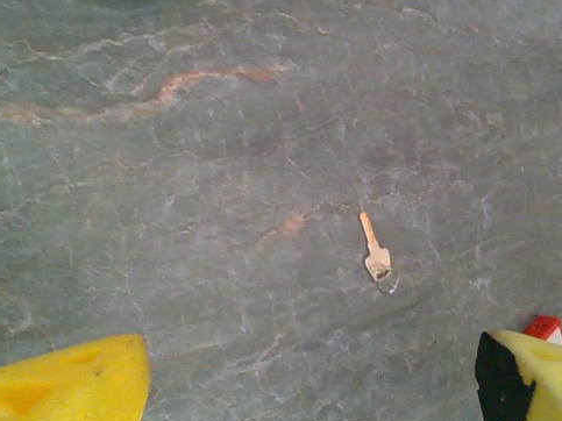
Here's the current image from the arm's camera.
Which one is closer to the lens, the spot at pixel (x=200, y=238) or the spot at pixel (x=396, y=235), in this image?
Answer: spot at pixel (x=200, y=238)
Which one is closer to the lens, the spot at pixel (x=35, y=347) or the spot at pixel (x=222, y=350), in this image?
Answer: spot at pixel (x=35, y=347)
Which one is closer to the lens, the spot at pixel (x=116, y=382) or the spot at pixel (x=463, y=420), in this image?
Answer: spot at pixel (x=116, y=382)
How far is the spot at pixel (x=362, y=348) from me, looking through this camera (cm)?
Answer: 33.1
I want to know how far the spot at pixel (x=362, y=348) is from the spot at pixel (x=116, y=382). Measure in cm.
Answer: 26.9
